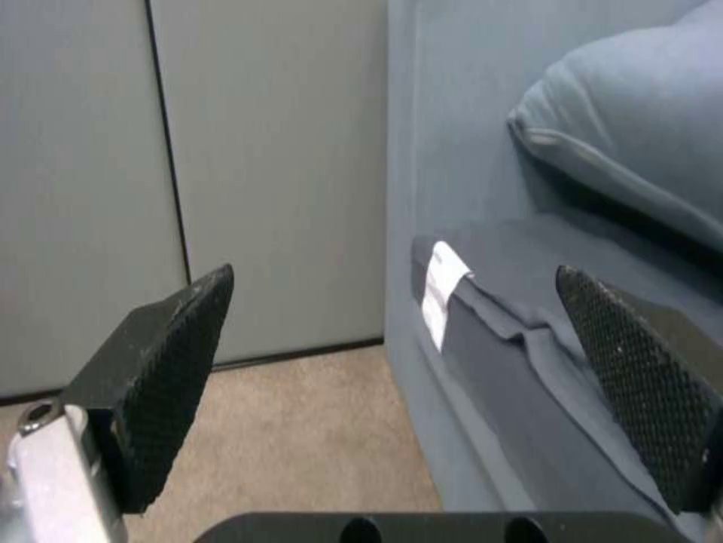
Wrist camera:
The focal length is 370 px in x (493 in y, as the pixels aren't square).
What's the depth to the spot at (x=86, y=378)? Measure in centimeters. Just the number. 7.5
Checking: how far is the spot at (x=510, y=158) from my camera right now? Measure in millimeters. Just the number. 628
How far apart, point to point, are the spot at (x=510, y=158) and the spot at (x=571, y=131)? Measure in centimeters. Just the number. 13.4
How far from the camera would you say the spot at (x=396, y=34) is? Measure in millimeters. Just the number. 629
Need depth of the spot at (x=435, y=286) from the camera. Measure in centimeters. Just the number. 46.1
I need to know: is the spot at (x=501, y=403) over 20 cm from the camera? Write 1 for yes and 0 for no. 1
